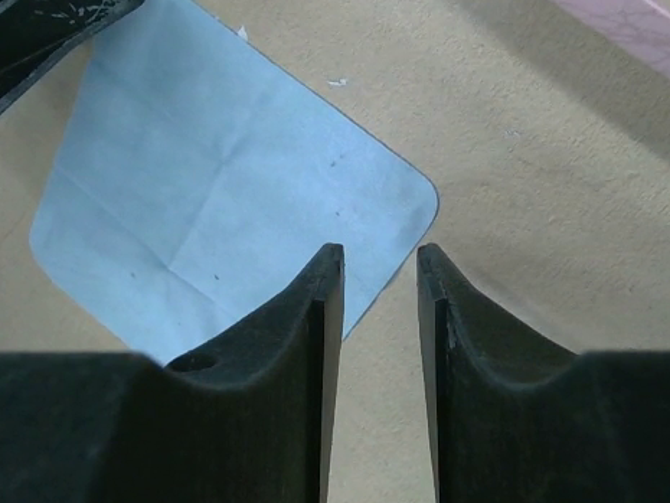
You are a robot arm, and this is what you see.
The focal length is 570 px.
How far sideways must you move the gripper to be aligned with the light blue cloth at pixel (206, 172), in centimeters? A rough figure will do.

6 centimeters to the left

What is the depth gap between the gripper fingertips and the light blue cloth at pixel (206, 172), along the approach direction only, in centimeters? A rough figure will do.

5 centimeters

